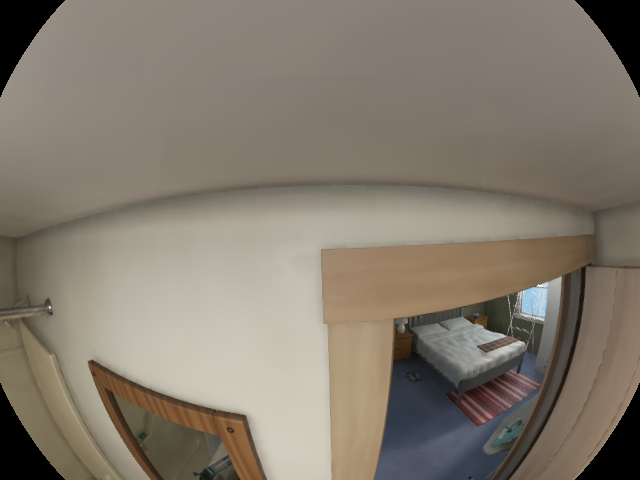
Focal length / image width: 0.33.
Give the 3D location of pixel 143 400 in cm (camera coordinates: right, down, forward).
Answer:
(-31.0, 28.2, 19.8)

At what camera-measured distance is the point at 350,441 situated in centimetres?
21.6

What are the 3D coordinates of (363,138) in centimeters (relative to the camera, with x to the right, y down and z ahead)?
(3.3, -7.7, 14.6)

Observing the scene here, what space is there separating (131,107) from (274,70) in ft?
0.296

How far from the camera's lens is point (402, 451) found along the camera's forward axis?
1321 mm

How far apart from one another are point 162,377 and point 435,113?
0.467 metres

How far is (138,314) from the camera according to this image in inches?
9.16

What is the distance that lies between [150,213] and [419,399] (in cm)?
353.4

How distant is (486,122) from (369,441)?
0.417 m

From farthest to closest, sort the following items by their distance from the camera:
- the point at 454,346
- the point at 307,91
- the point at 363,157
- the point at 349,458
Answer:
the point at 454,346 → the point at 349,458 → the point at 363,157 → the point at 307,91

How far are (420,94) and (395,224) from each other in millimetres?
175

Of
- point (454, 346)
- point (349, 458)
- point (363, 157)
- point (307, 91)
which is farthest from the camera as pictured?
point (454, 346)

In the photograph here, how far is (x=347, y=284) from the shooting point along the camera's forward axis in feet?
0.773

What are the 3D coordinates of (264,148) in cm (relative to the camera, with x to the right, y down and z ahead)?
(-4.5, -7.4, 15.5)

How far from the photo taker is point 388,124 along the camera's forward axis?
12.5 cm

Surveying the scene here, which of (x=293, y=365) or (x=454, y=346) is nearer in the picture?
(x=293, y=365)

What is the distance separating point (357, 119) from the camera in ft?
0.399

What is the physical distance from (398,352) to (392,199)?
4.170 meters

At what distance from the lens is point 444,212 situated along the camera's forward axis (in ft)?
0.827

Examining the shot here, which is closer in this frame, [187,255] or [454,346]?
[187,255]

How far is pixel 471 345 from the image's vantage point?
8.478ft

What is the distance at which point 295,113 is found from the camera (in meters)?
0.114

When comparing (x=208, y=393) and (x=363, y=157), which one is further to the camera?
(x=208, y=393)
